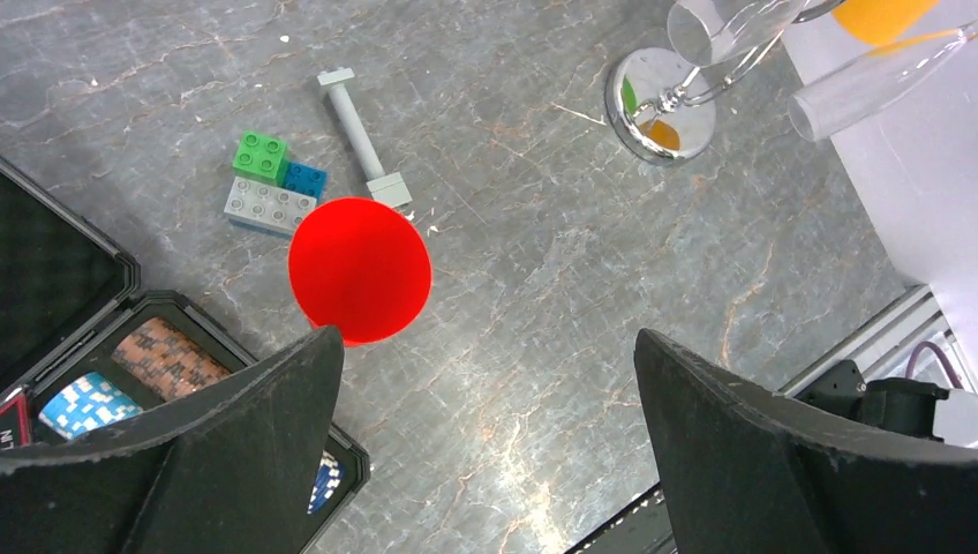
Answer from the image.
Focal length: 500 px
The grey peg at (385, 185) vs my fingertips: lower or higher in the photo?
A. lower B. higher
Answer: B
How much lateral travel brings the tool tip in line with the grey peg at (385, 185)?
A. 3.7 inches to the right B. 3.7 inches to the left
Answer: B
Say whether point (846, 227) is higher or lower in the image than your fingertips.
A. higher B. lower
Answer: A
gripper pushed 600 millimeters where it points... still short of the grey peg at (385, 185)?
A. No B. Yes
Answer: A
